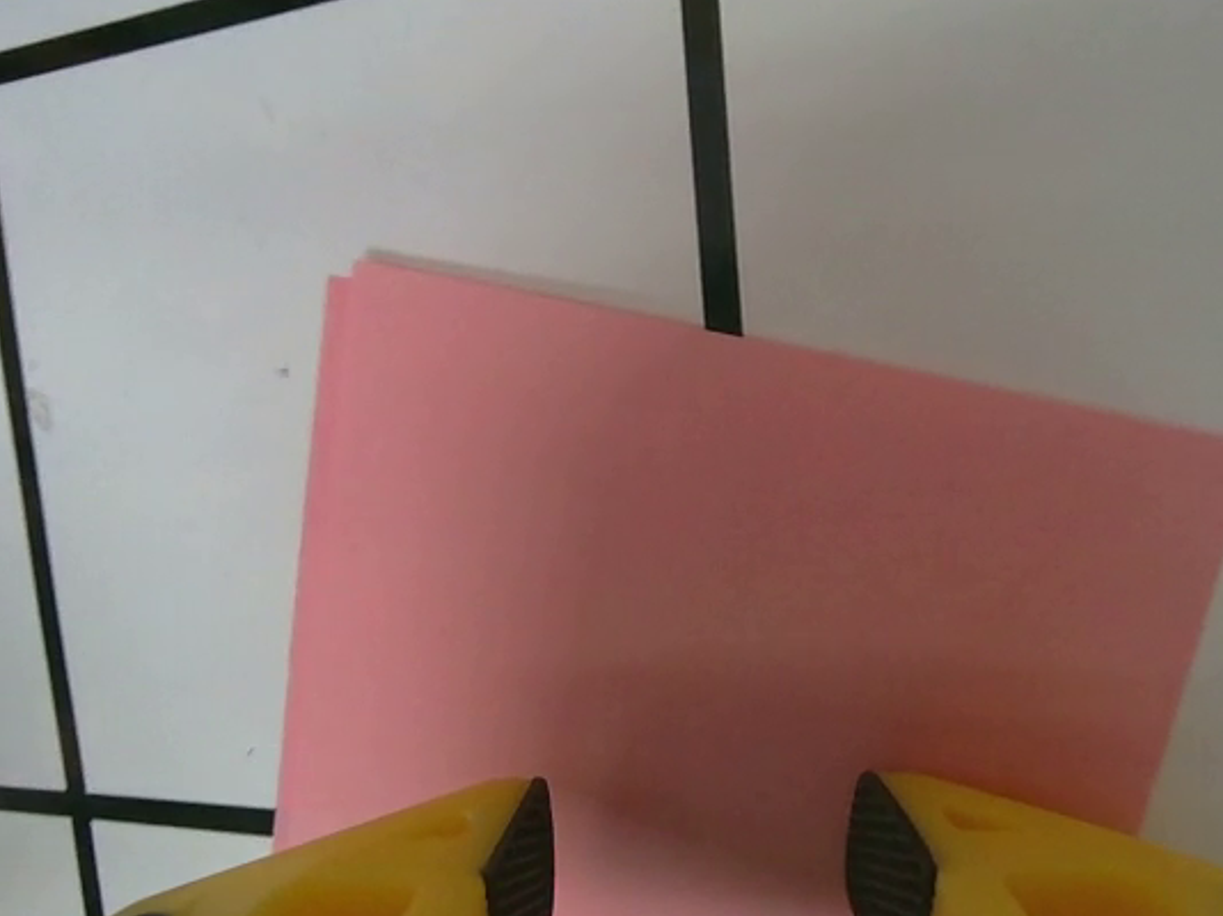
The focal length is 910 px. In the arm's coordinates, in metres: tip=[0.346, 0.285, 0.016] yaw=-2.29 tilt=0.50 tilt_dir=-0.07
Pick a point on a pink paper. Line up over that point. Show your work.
Pink paper: at (695, 575)
Spot straight below the gripper: (720, 802)
Error right in the picture ≈ -0.002 m
Error up in the picture ≈ 0.025 m
Picture right, in the arm's axes = (cos(yaw), sin(yaw)) = (cos(-2.29), sin(-2.29)) = (-0.659, -0.752)
Picture up, in the arm's axes = (-sin(yaw), cos(yaw)) = (0.752, -0.659)
Move = error right × picture right + error up × picture up = -0.002 × (-0.659, -0.752) + 0.025 × (0.752, -0.659) = (0.020, -0.015) m
Goal = tip + move = (0.346, 0.285) + (0.020, -0.015) = (0.366, 0.270) m
Length of the move = √(0.020² + (-0.015)²) = 0.025 m
Already lined up (within 0.02 m)? 0.025 ≥ 0.02, so no
